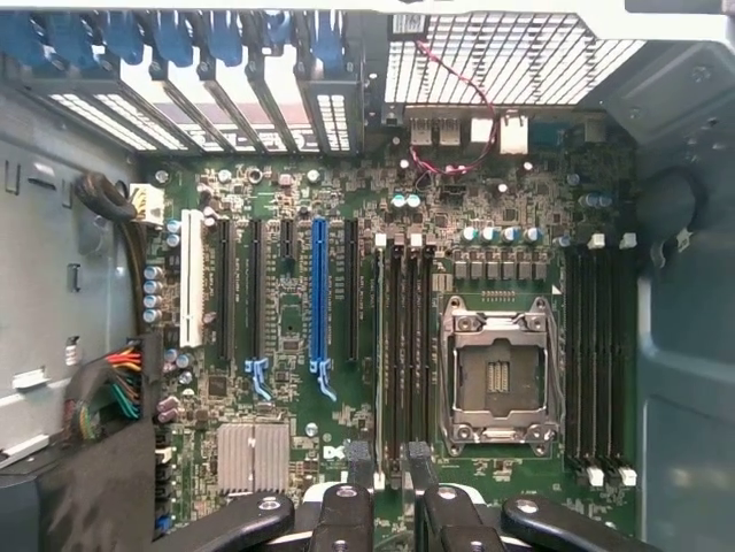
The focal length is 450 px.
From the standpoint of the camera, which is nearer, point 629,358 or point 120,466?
point 120,466

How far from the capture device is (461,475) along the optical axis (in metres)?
0.295

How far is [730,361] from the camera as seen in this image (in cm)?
22.4

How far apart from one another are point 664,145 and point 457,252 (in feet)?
0.420

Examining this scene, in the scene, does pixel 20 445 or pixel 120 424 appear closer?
pixel 20 445

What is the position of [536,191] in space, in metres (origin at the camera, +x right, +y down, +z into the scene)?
(0.113, -0.060, 0.299)

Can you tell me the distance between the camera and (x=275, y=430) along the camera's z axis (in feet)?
0.952

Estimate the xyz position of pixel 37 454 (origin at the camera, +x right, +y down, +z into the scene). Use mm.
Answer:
(-149, 79, 203)

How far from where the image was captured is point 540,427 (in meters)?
0.290

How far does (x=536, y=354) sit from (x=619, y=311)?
0.205ft

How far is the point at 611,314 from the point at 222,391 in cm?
26.1

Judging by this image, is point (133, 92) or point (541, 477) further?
point (541, 477)

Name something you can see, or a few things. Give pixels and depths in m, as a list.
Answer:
- CPU socket (500, 378): 0.294 m

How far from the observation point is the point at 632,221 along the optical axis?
11.72 inches

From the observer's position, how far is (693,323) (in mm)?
251

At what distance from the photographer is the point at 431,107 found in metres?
0.266

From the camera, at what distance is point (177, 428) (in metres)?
0.296

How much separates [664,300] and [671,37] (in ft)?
0.548
